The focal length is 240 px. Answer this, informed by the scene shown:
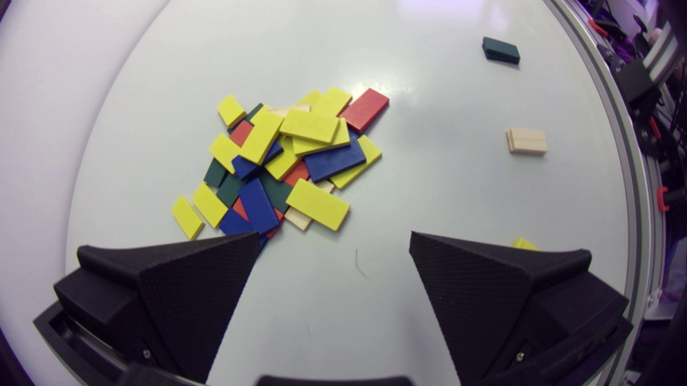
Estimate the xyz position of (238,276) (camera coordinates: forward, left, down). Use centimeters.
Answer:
(8.3, 3.6, 3.9)

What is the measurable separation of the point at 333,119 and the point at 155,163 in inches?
8.51

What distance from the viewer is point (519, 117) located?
0.169m

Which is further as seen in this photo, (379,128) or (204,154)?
(204,154)

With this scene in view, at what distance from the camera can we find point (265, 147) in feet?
0.579

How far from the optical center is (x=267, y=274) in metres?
0.169

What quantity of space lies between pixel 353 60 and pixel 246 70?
0.391 feet

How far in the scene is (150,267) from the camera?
4.1 cm

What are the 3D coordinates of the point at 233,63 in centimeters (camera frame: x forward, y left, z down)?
(25.3, 11.9, -13.4)

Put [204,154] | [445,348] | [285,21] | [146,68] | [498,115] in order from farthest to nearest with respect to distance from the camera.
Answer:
[146,68], [285,21], [204,154], [498,115], [445,348]

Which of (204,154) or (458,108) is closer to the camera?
(458,108)

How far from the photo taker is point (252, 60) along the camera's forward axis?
0.246 metres

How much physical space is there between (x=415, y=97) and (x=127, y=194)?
13.59 inches

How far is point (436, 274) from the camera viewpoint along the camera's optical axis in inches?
3.27

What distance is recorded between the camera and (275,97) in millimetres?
220

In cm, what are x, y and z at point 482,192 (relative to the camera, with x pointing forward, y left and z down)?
(15.8, -11.2, 1.3)

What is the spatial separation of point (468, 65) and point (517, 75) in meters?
0.059

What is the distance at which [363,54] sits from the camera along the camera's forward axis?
0.219 metres

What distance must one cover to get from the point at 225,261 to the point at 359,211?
4.41 inches

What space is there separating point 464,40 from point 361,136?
169 millimetres

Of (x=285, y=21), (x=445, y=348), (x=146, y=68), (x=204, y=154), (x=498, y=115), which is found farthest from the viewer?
(x=146, y=68)

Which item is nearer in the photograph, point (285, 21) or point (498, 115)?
point (498, 115)

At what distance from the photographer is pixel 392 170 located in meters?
0.177
